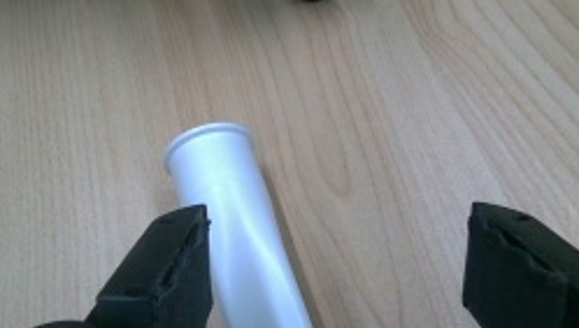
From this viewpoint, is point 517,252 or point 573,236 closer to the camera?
point 517,252

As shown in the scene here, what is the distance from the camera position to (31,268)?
142 mm

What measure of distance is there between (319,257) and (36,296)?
0.08 meters

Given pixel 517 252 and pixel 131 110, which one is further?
pixel 131 110

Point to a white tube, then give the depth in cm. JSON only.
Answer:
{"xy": [252, 273], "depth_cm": 12.0}

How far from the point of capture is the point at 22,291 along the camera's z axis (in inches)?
5.46

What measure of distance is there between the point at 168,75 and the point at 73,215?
0.06m

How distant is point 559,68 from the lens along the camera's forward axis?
18.1 cm

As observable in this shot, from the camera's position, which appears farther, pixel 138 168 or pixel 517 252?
pixel 138 168

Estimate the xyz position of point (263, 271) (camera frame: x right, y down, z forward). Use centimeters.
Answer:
(-0.6, 2.6, 12.0)

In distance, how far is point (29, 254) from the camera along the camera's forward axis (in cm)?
14.5

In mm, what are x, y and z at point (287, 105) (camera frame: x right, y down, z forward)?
(-1, -19, 173)

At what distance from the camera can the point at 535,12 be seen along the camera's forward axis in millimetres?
196

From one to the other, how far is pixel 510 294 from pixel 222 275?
0.216 ft

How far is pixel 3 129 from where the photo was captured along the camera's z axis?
0.552 ft

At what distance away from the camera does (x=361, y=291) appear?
0.452 ft

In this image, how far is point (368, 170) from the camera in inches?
6.24

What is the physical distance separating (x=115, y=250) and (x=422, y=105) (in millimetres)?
108
